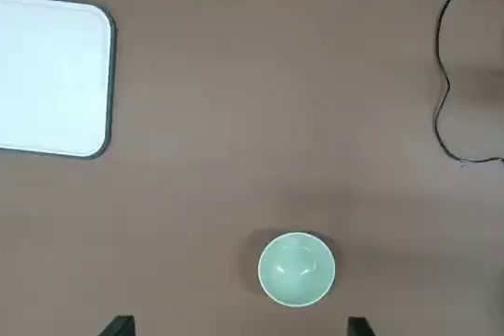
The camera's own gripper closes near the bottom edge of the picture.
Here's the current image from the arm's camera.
- Determine if the small green bowl located at 296,264 is positioned left of the end effector. Return a boolean.
- False
- how far ahead of the gripper tips is the small green bowl located at 296,264 along its axis
- 43.4 centimetres.
